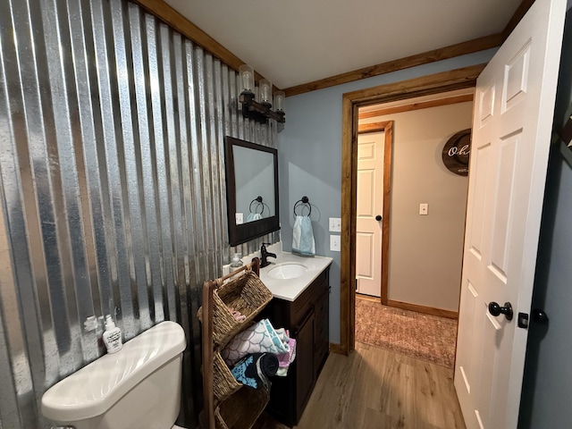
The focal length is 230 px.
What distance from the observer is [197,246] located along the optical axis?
127cm

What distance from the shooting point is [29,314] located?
71 centimetres

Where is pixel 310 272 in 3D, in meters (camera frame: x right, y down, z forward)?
(0.17, 0.40, 1.62)

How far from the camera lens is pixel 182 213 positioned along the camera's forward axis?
119 cm

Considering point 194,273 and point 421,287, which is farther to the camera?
point 421,287

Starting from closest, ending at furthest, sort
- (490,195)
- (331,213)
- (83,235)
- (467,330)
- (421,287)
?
(83,235), (490,195), (467,330), (331,213), (421,287)

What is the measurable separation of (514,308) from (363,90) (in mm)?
1535

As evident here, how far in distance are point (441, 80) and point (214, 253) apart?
178 centimetres

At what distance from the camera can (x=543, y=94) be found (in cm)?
73

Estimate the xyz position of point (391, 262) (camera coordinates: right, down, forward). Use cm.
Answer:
(123, 55, 269)

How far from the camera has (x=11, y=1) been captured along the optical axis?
2.18 ft

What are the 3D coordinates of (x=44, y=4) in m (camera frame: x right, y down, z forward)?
(-0.76, -0.66, 0.73)

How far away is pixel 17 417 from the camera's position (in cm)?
70

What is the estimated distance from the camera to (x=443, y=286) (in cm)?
246

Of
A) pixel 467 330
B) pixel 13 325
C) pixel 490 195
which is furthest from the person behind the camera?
pixel 467 330

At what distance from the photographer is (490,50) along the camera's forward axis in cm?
136

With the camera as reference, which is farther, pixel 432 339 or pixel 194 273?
pixel 432 339

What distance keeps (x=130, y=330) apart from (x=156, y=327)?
0.33 ft

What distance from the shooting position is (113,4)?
0.90 metres

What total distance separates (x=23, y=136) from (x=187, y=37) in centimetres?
88

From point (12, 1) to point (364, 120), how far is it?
8.59 ft

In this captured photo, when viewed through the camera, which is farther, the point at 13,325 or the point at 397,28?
the point at 397,28

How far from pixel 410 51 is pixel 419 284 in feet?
7.32
